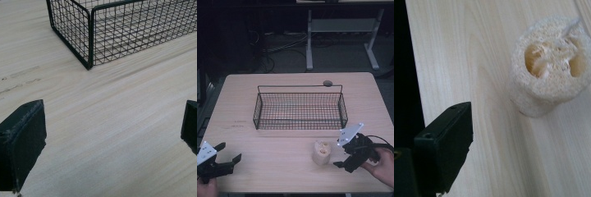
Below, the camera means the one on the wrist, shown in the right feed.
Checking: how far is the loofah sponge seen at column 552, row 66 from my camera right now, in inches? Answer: 4.9 in
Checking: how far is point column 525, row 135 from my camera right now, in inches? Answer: 7.3 in
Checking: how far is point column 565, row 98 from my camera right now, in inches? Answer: 4.8 in
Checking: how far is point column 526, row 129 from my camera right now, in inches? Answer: 7.4 in
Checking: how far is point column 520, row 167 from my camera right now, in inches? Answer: 7.1 in
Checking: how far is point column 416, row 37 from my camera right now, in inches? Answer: 8.8 in
